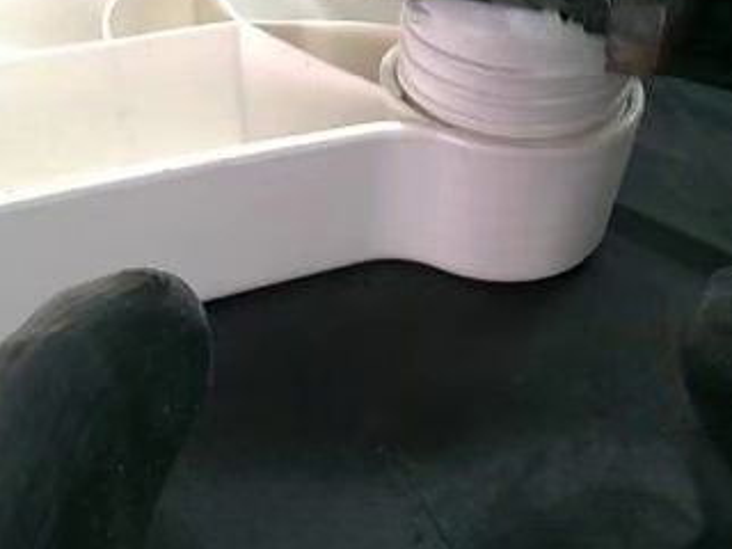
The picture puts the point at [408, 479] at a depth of 16.1 centimetres.
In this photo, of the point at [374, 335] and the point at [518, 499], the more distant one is the point at [374, 335].
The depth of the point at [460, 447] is 16.7 centimetres.
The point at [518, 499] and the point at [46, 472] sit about 10.8 centimetres from each other.
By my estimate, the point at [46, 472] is 6.5 centimetres from the camera.
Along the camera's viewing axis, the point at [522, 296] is 19.6 centimetres out.
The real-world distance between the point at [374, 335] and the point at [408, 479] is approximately 3.4 centimetres.
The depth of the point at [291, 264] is 18.2 centimetres.
